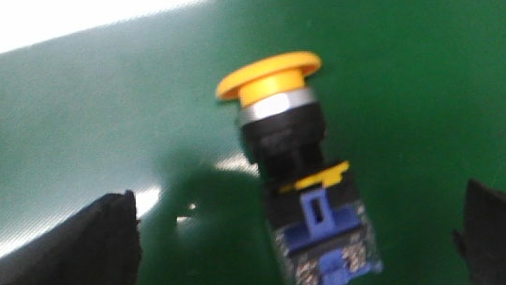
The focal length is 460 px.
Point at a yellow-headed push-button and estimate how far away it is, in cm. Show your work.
Location: (275, 75)
Opposite edges: (217, 95), (320, 60)
Apparent size = √((320 − 217)² + (95 − 60)²) = 109 px
Actual size ≈ 4.0 cm
Distance from the camera = focal length × actual size ÷ apparent size = 460 × 4.0 ÷ 109 = 16.9 cm
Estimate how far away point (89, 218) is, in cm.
8.4
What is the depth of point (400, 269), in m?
0.185
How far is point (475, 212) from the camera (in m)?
0.098
